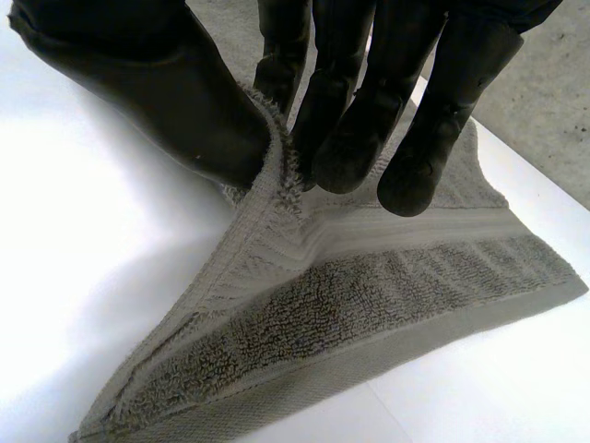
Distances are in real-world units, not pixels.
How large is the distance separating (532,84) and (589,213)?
208 mm

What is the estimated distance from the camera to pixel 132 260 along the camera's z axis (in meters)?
0.174

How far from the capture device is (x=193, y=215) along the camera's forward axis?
0.201m

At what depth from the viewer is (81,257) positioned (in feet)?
0.543

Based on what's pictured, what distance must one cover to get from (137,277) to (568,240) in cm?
48.8

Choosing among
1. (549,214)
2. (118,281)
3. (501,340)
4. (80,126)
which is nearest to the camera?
(118,281)

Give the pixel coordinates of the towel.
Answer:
(369, 305)

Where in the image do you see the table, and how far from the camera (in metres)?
(84, 230), 0.174 metres

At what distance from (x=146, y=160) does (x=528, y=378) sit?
11.54 inches

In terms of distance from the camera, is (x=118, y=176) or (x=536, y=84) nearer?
(x=118, y=176)

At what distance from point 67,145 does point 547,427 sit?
1.119 feet

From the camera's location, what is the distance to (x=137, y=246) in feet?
0.587

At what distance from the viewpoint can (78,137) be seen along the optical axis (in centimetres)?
20.3

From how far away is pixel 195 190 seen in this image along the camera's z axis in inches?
8.30

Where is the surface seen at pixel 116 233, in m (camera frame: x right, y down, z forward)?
(-0.087, 0.008, 0.179)

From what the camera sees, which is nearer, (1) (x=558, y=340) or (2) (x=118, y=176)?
(2) (x=118, y=176)

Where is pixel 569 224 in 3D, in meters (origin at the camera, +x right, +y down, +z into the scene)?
(0.362, 0.008, 0.469)

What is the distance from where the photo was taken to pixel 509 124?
0.575m

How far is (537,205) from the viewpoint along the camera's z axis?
47.1 centimetres
